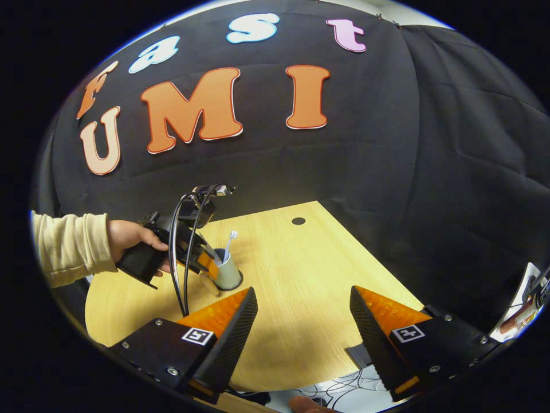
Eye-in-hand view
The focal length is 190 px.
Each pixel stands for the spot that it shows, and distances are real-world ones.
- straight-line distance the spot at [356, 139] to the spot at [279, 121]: 13.1 in.
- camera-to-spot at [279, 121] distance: 23.0 in.
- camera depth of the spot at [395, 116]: 20.8 in.
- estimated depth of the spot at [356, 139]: 26.2 in.
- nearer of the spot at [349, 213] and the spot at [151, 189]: The spot at [151, 189].
